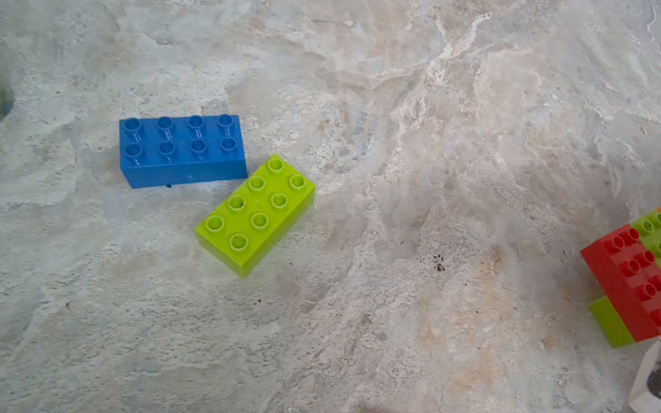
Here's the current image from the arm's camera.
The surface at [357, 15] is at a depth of 13.3 in.
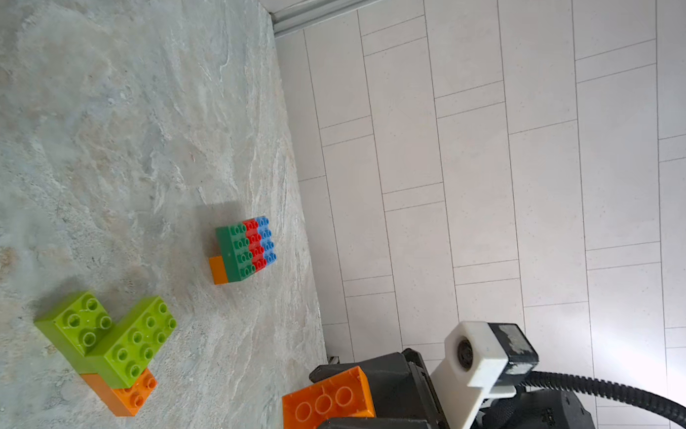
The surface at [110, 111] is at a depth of 11.9 in.
